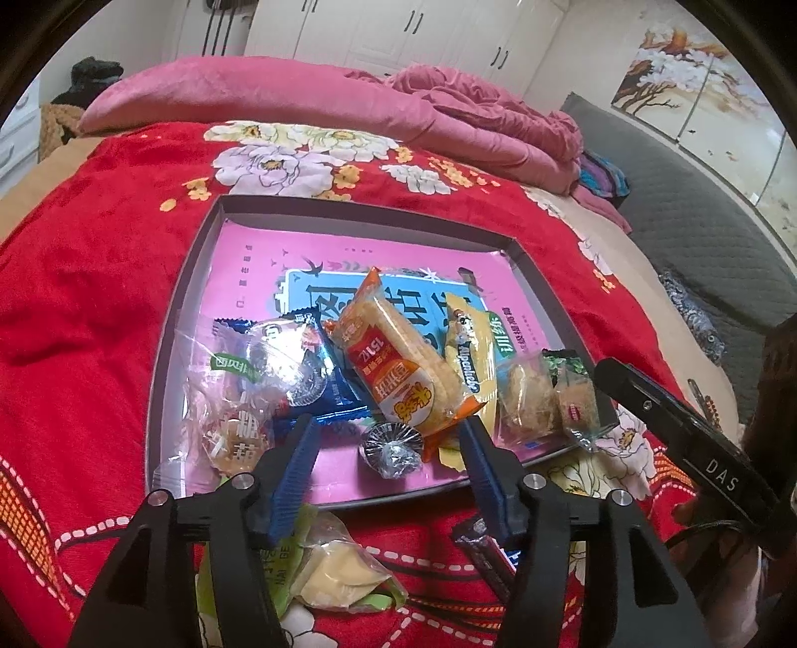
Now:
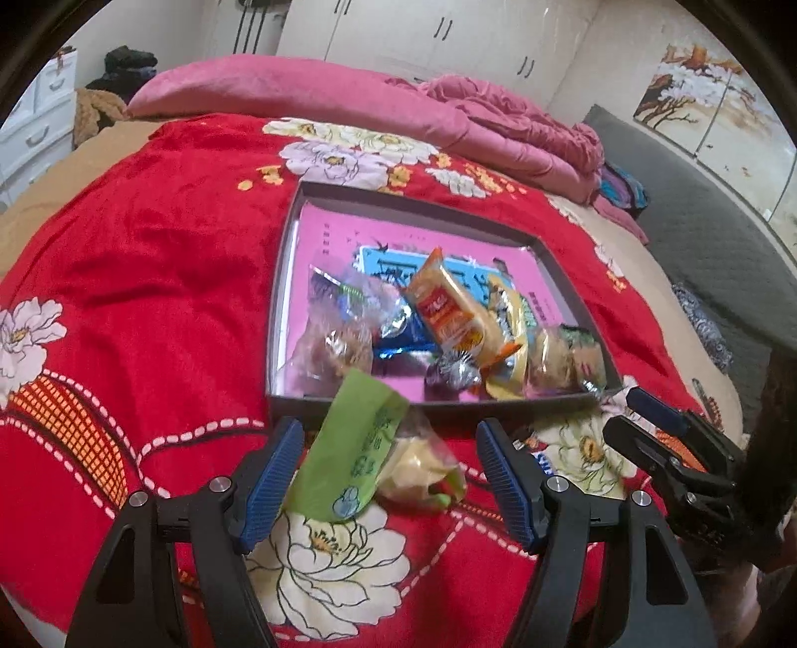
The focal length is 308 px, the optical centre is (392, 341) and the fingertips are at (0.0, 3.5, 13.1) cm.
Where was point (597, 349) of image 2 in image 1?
[588, 385]
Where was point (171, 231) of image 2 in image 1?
[80, 273]
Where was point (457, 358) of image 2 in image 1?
[391, 434]
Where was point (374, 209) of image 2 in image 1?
[309, 220]
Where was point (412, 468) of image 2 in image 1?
[326, 587]
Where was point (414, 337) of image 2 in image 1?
[338, 400]
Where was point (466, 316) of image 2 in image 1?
[408, 367]
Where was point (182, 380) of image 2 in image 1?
[80, 464]
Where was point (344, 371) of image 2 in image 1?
[228, 472]
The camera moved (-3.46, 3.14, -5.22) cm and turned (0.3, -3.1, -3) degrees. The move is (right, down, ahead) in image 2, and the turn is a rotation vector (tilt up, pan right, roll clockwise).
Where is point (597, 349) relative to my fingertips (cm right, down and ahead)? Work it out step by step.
Same point in image 1: (588, 385)
Lens distortion: too large to triangulate
Depth by eye ~ 21.7 cm
Right of the camera ~ 17.2 cm
Down from the camera ~ 0.6 cm
From the fingertips = (right, down, depth) - fingertips = (17.2, 0.6, 21.7) - (0.0, 3.5, 13.1) = (17.2, -2.9, 8.6) cm
Is that point where the fingertips would close? no
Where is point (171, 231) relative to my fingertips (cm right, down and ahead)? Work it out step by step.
Same point in image 1: (80, 273)
Lens distortion: too large to triangulate
Depth by eye ~ 19.9 cm
Right of the camera ~ -18.8 cm
Down from the camera ~ -9.4 cm
From the fingertips = (right, down, depth) - fingertips = (-18.8, -9.4, 19.9) - (0.0, 3.5, 13.1) = (-18.8, -12.9, 6.8) cm
Is that point where the fingertips would close? no
